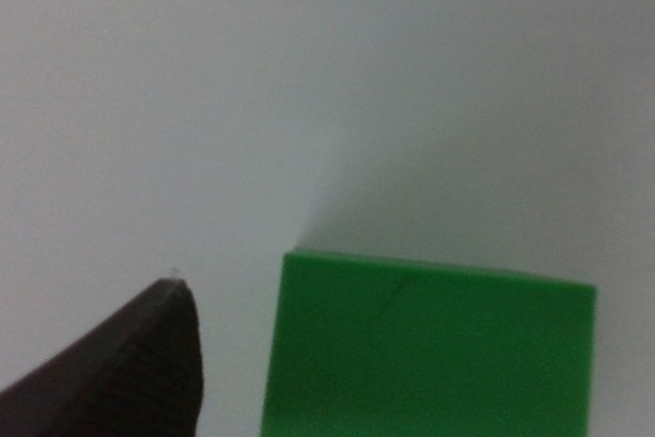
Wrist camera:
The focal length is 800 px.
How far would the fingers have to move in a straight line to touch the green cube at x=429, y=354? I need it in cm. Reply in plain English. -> It measures 1.7 centimeters.
